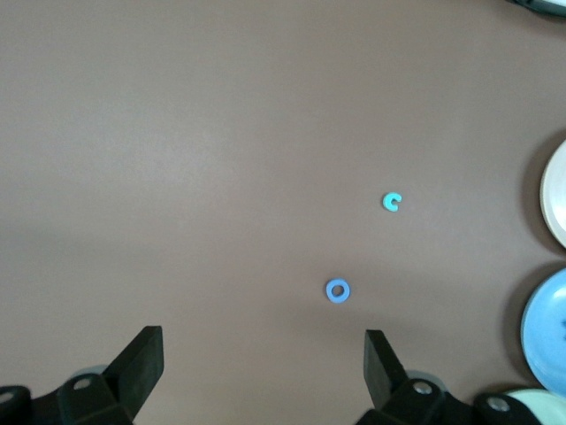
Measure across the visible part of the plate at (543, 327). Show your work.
Real size ≈ 14.4 cm
Opposite edges: (543, 282), (543, 385)
Size in pixels = 385 - 282 = 103 px
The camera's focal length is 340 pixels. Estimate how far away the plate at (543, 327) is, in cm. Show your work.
Depth = focal length × real size / size in pixels = 340 × 14.4 / 103 = 47.5 cm
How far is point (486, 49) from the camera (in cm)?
48.8
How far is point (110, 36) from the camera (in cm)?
46.6
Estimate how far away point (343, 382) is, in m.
0.489
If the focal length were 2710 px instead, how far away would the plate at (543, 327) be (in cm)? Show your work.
Depth = focal length × real size / size in pixels = 2710 × 14.4 / 103 = 378.9 cm
